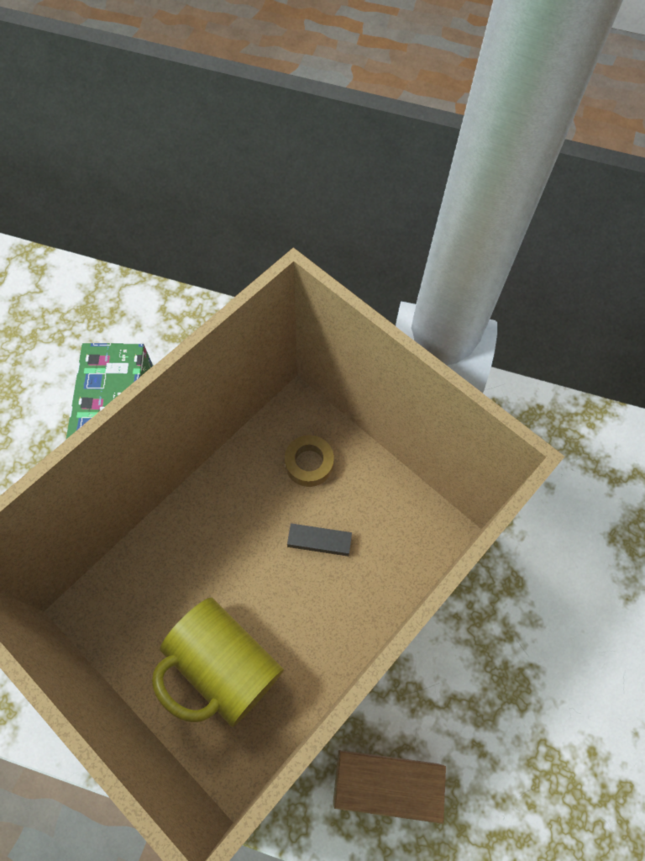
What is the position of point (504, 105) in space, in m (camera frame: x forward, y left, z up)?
(0.407, -0.112, 0.200)

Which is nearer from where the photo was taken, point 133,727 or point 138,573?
point 133,727

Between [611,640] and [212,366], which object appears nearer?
[212,366]

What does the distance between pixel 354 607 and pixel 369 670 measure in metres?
0.23

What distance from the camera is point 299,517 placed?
0.73m

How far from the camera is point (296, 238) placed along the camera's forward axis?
0.88 meters

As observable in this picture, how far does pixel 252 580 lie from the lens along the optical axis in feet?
2.30

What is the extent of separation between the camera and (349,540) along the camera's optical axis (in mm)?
705

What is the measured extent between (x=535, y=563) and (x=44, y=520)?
1.626 feet

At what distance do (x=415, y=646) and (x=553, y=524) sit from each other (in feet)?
0.68

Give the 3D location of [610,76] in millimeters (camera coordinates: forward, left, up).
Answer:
(2319, -1007, 1237)

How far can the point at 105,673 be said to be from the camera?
2.167 ft

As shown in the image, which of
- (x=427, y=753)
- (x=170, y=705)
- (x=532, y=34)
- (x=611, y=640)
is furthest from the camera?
(x=611, y=640)

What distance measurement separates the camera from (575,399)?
2.616ft

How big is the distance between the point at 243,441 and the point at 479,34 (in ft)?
7.47

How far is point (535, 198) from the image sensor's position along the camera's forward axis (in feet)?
1.55

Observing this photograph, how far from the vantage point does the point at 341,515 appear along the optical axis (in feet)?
2.40
